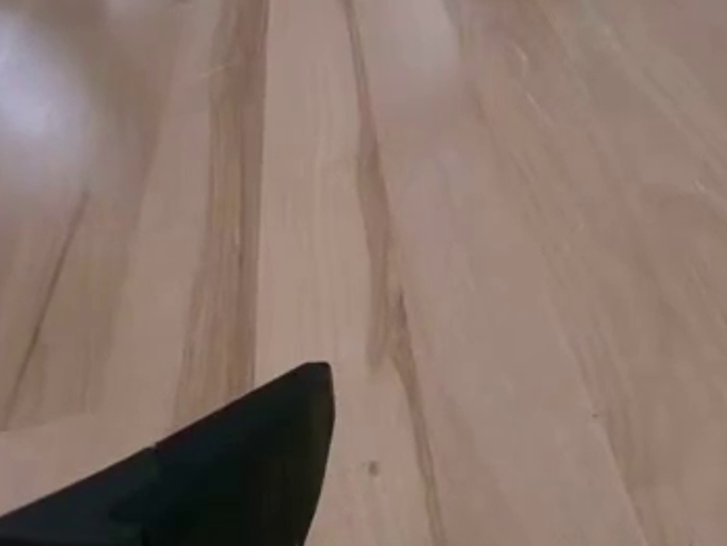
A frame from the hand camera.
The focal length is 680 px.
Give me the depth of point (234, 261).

24 centimeters or so.

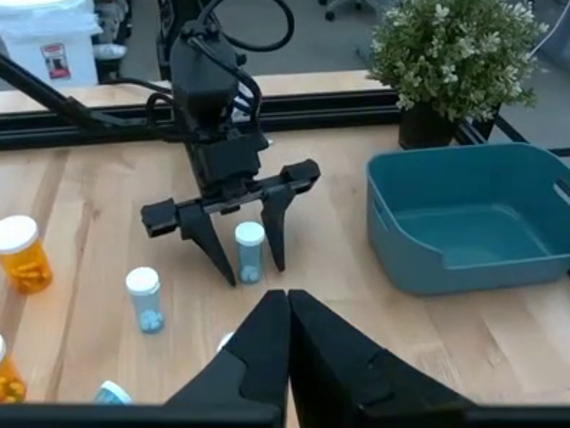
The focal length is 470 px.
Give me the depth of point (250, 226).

43 centimeters or so.

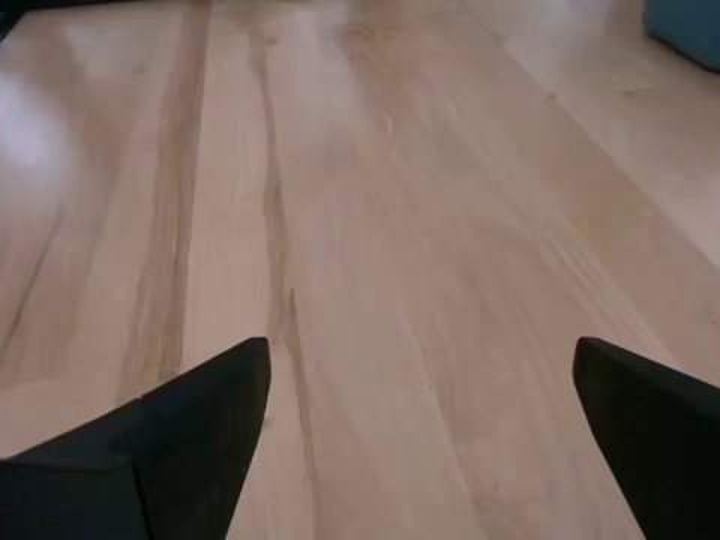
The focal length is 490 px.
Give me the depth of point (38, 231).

25 centimeters or so.

